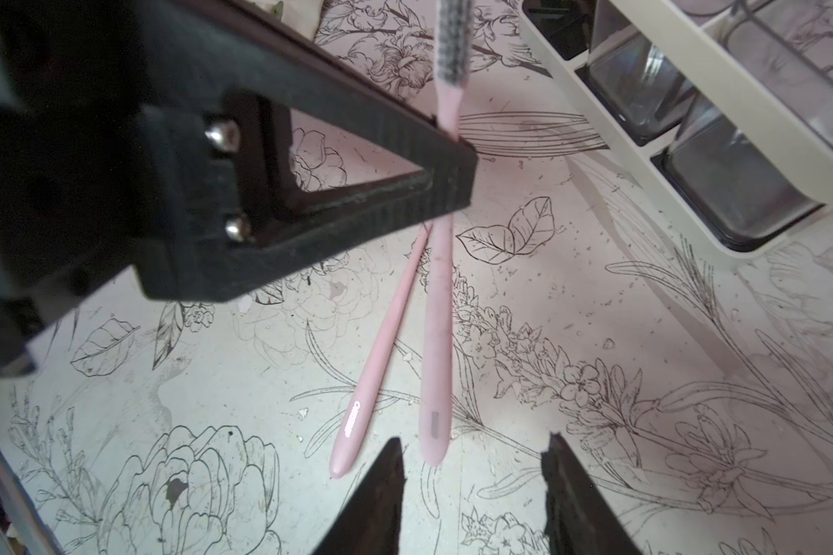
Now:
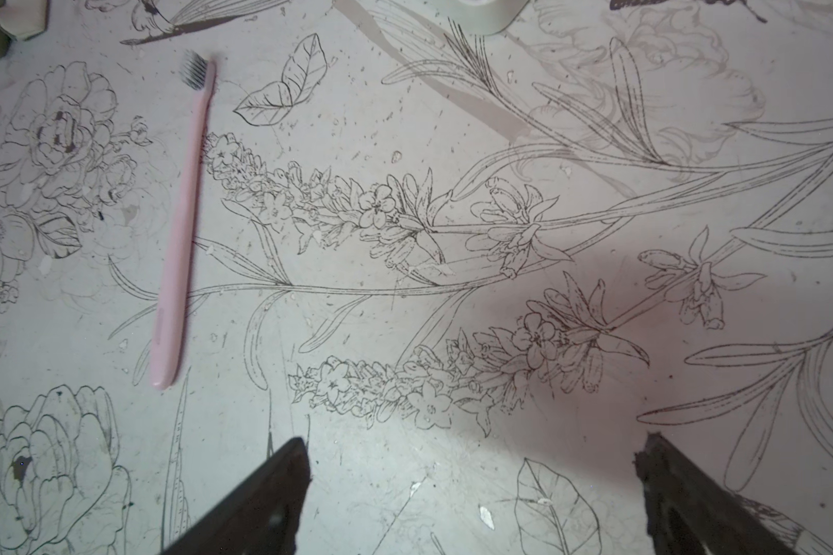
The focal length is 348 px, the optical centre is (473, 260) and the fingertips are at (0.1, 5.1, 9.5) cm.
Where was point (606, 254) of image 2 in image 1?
[809, 528]
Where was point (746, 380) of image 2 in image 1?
out of view
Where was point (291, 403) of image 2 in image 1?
[460, 543]
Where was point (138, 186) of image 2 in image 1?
[350, 267]
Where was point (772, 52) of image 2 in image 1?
out of view
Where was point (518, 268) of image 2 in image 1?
[715, 505]
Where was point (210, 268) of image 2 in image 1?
[404, 375]
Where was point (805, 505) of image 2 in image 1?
out of view
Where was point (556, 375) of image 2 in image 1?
out of view
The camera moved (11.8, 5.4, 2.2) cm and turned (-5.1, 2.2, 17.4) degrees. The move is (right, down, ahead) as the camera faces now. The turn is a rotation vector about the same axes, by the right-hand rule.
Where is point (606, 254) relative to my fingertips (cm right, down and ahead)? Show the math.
In image 1: (809, 528)
Lens distortion: small
Without the rotation = (809, 528) rotated by (5.1, -2.2, -17.4) degrees = (823, 375)
Parallax in x = 823 - 606 = 217 px
Pixels from centre = 823 - 473 = 350 px
Depth = (focal length * move right - pixels from centre * move ahead) / parallax = (348 * 11.8 - 350 * 2.2) / 217 = (4106.4 - 770) / 217 = 3336.4 / 217 = 15.4 cm
Right of the camera = (x - centre x) * depth / focal length = (606 - 473) * 15.4 / 348 = 5.9 cm
Down from the camera = (y - centre y) * depth / focal length = (254 - 260) * 15.4 / 348 = -0.3 cm
From the fingertips = (right, down, depth) - fingertips = (5.9, -0.3, 15.4) - (0.1, 5.1, 9.5) = (5.8, -5.4, 5.9) cm
Is that point where the fingertips would close? no
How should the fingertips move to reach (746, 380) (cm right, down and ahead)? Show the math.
In image 1: out of view, so can't triangulate
Depth by eye: about 13.7 cm
Right of the camera: about 10.8 cm
Down from the camera: about 4.4 cm
From the fingertips = (right, down, depth) - fingertips = (10.8, 4.4, 13.7) - (0.1, 5.1, 9.5) = (10.7, -0.7, 4.2) cm
Is that point where the fingertips would close? no
